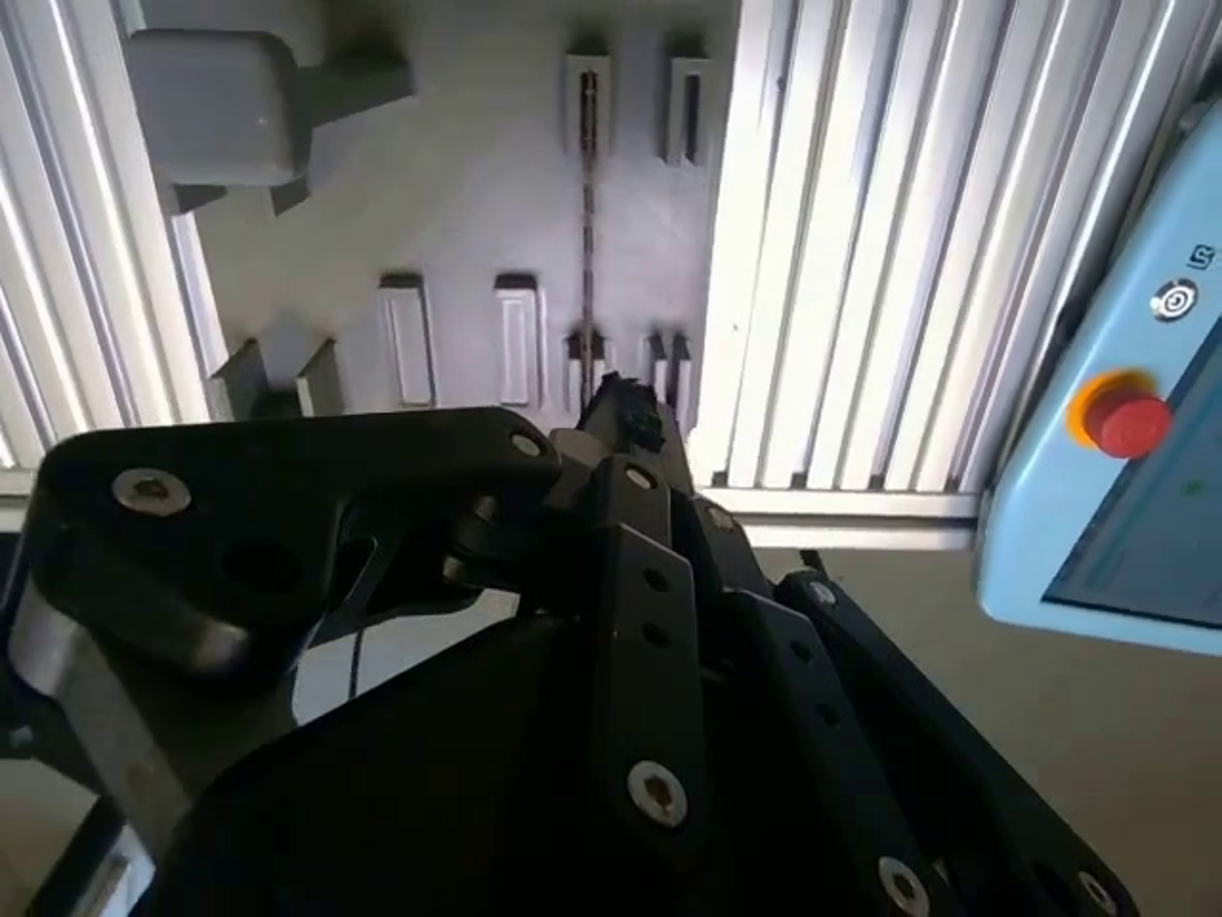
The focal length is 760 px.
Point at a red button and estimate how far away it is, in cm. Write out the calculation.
Position in the image: (1127, 421)
Edges: (1099, 393), (1155, 448)
Span in pixels = sqrt((1155 - 1099)^2 + (448 - 393)^2) = 78 px
Real span: about 3.2 cm
Depth = focal length * real span / span in pixels = 760 * 3.2 / 78 = 31.2 cm
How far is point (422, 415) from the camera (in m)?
0.103
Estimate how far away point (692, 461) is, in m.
0.368
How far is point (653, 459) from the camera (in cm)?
13.6
